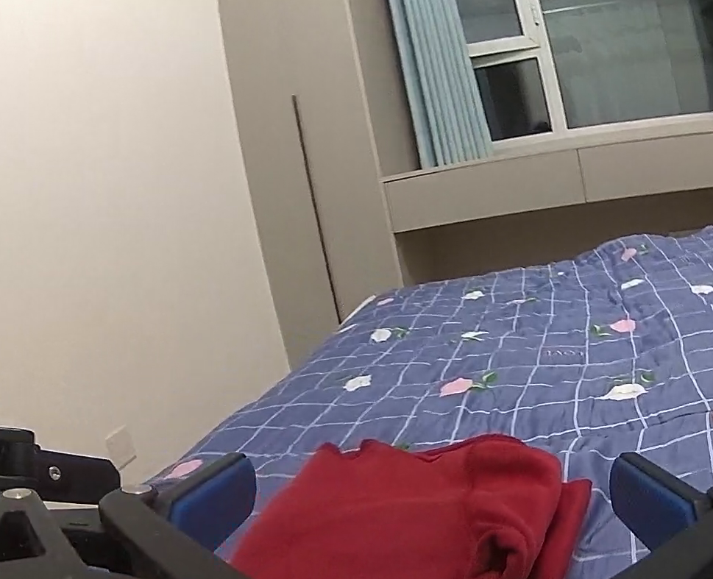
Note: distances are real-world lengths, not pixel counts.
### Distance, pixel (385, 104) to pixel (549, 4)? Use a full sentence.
The segment joining pixel (385, 104) and pixel (549, 4) has a length of 1.01 m.

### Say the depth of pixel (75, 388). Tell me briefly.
The camera sees pixel (75, 388) at a depth of 1.28 m.

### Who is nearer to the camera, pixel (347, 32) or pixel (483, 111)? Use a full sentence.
Measured from the camera, the closer of pixel (347, 32) and pixel (483, 111) is pixel (347, 32).

